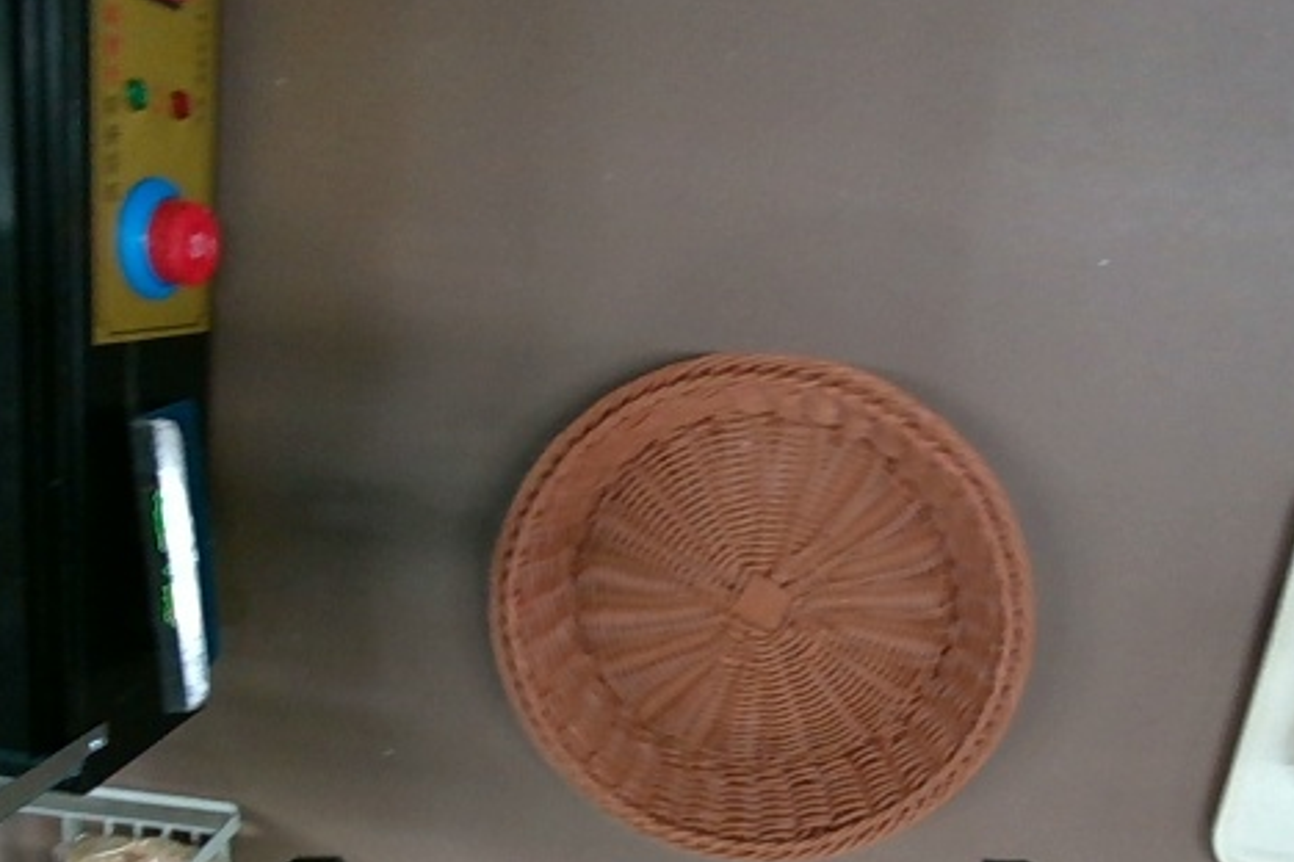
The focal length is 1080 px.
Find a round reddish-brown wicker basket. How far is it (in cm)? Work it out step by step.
Position in the image: (764, 576)
Opposite edges: (493, 609), (1032, 609)
Span in the image = 1032 - 493 = 539 px
Real span ~ 29.1 cm
Depth = focal length * real span / span in the image = 1080 * 29.1 / 539 = 58.3 cm
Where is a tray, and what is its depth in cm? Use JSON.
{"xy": [1292, 830], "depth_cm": 65.3}
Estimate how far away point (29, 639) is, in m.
0.51
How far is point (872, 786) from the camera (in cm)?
62.2
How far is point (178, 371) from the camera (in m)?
0.57
